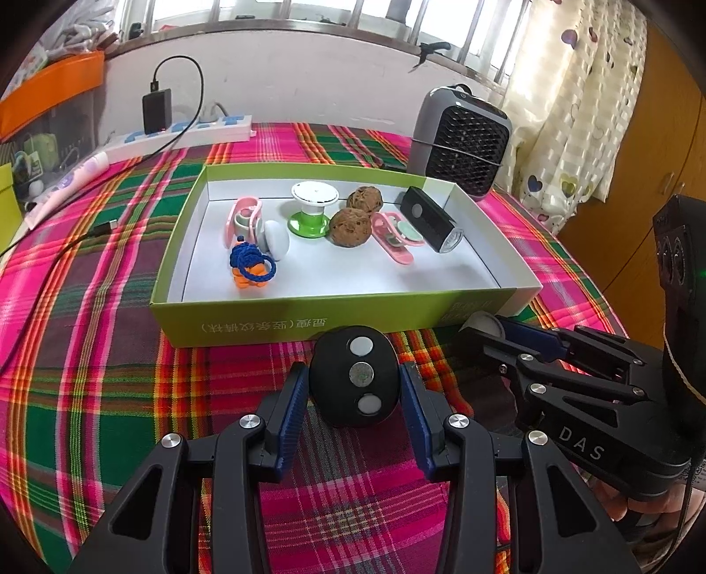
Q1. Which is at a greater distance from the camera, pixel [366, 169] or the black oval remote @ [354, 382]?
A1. pixel [366, 169]

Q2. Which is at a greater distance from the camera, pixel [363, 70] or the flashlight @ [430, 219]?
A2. pixel [363, 70]

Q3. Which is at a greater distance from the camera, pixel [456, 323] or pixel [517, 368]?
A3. pixel [456, 323]

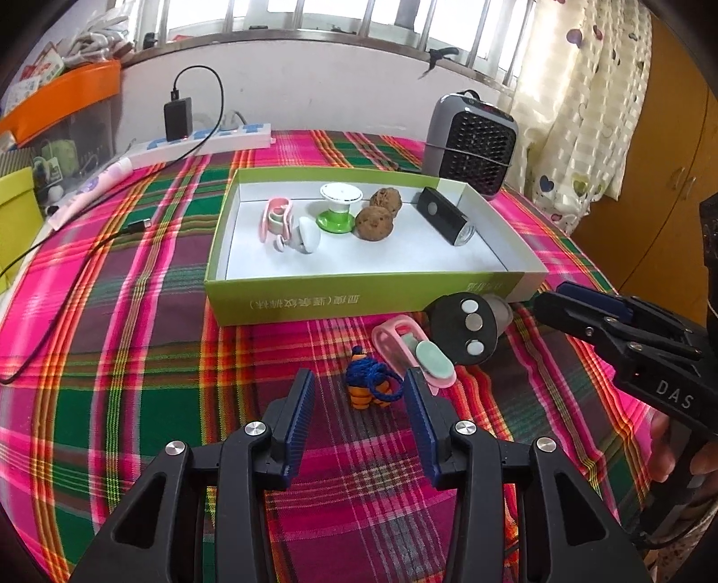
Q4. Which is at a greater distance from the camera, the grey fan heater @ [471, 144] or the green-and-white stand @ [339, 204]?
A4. the grey fan heater

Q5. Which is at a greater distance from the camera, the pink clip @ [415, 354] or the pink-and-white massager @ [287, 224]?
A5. the pink-and-white massager

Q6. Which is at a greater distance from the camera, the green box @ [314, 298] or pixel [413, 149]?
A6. pixel [413, 149]

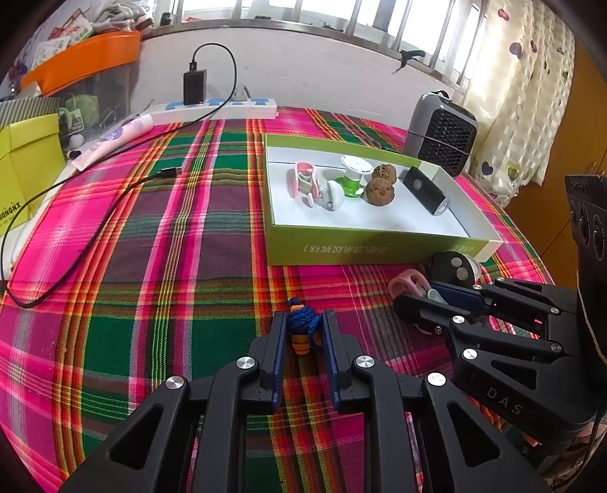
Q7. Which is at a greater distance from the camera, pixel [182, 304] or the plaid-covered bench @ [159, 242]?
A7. the plaid-covered bench @ [159, 242]

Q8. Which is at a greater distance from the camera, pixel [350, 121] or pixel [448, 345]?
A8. pixel [350, 121]

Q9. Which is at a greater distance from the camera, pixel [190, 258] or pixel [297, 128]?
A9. pixel [297, 128]

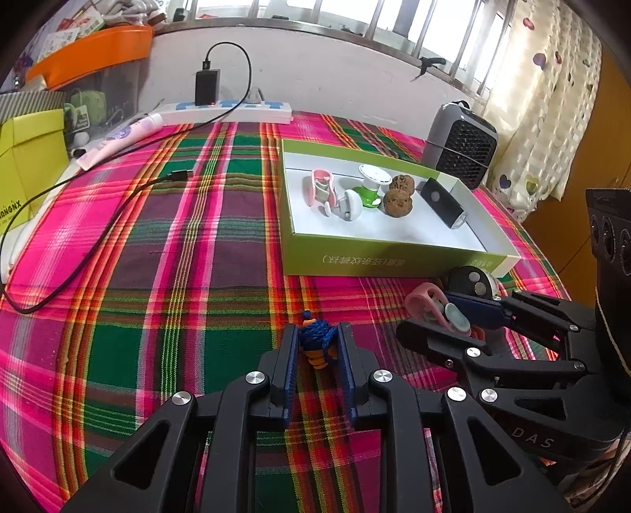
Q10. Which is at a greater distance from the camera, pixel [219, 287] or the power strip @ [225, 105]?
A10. the power strip @ [225, 105]

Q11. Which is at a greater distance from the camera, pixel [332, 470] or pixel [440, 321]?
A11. pixel [440, 321]

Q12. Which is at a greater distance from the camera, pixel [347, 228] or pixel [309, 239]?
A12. pixel [347, 228]

